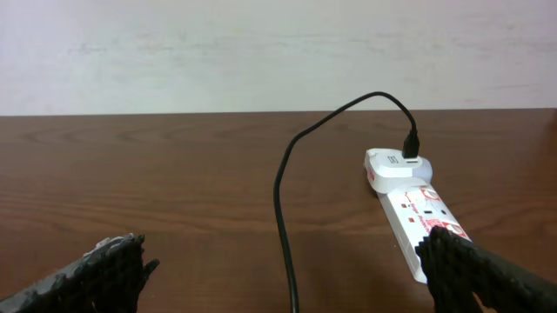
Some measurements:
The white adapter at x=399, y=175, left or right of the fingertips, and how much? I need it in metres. right: 0.142 m
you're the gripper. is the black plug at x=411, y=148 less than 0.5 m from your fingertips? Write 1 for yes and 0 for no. 1
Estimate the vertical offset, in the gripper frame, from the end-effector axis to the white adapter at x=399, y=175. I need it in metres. down: 0.086 m
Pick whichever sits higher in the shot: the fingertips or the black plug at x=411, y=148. the black plug at x=411, y=148
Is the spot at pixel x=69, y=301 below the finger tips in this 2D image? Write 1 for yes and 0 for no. 1
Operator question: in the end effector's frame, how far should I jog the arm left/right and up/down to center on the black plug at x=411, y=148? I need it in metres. right: 0.159 m, down: 0.060 m
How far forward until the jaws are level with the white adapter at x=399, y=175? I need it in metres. 0.219 m
